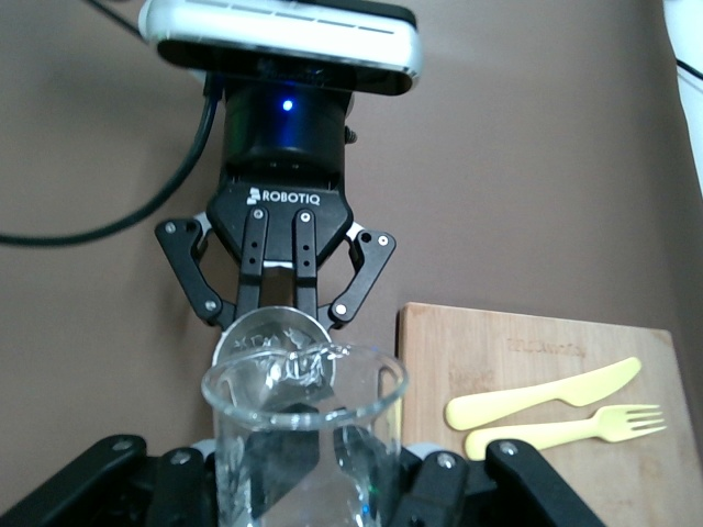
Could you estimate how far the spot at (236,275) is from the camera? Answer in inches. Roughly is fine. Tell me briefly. Relative to the camera, the spot at (236,275) sits at a depth of 13 inches.
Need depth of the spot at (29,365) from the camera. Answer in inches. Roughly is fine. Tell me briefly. Measured from the camera, the spot at (29,365) is 11 inches away.
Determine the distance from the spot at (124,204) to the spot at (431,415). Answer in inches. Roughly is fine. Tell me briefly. Measured in 3D, the distance from the spot at (124,204) to the spot at (431,415) is 11 inches.
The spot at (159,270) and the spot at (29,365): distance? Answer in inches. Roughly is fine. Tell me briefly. Between the spot at (159,270) and the spot at (29,365), the distance is 4 inches.
